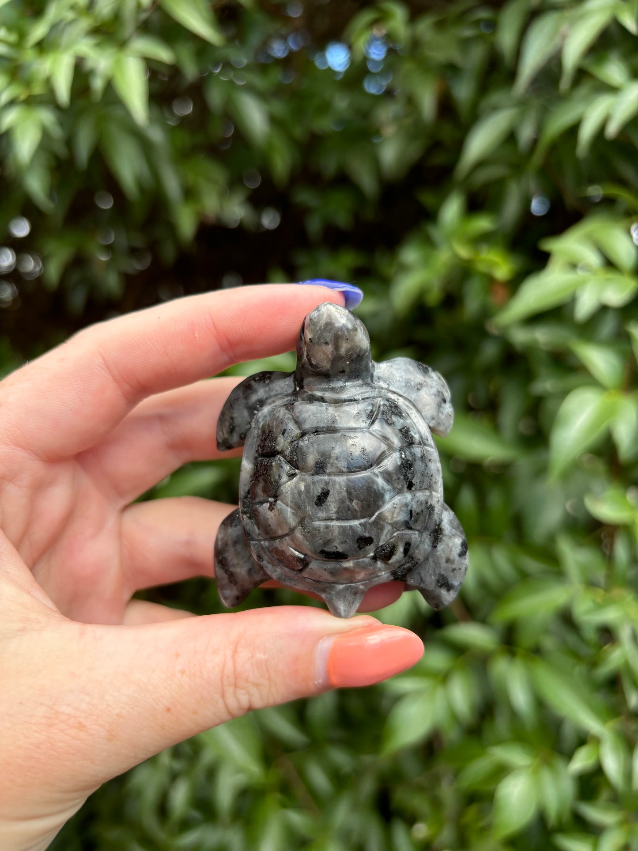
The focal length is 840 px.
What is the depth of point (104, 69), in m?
0.180
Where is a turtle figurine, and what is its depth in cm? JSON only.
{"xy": [339, 473], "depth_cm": 15.5}
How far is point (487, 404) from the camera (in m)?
0.230
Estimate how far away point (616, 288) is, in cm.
17.9
